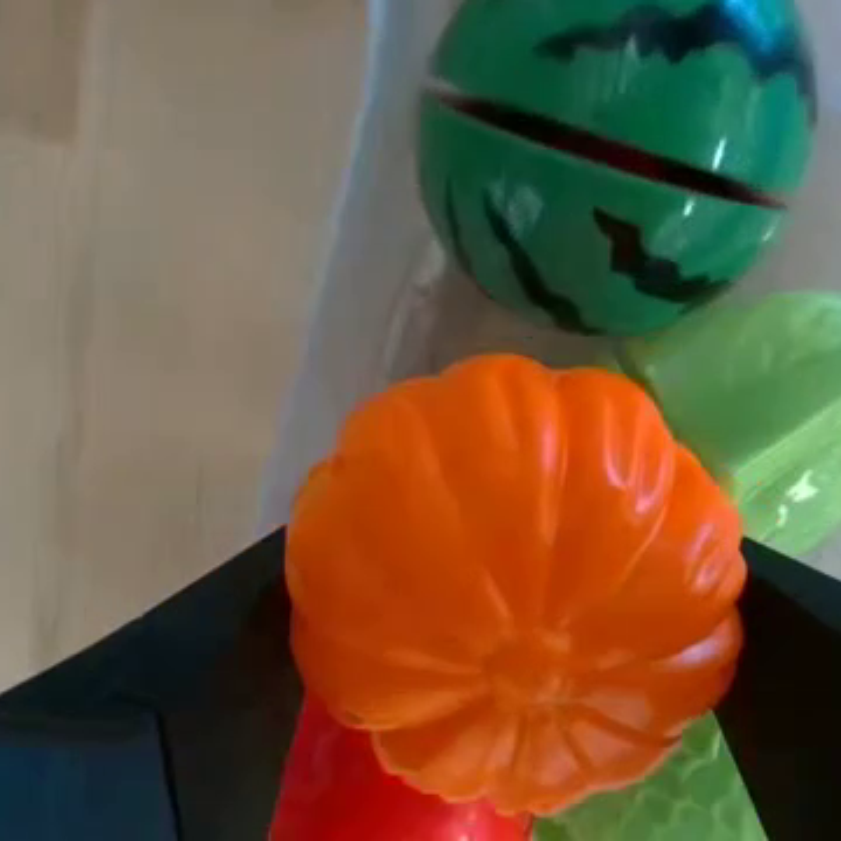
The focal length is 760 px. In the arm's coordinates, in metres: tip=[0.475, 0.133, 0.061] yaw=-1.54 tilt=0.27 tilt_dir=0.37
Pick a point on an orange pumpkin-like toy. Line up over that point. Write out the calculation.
Orange pumpkin-like toy: pixel (508, 573)
Spot straight below the gripper: (506, 555)
Gap right in the picture ~ 0.000 m
Gap up in the picture ~ 0.007 m (measured parallel to the ground, though from here the point appears below the landing spot)
Picture right, in the arm's axes = (cos(yaw), sin(yaw)) = (cos(-1.54), sin(-1.54)) = (0.031, -1.000)
Picture up, in the arm's axes = (-sin(yaw), cos(yaw)) = (1.000, 0.031)
Move = gap right * picture right + gap up * picture up = 0.000 * (0.031, -1.000) + 0.007 * (1.000, 0.031) = (0.007, 0.000) m
Target = tip + move = (0.475, 0.133) + (0.007, 0.000) = (0.482, 0.133) m
Distance to move = sqrt(0.007**2 + 0.000**2) = 0.007 m
Already lined up (within 0.02 m)? 0.007 < 0.02, so yes
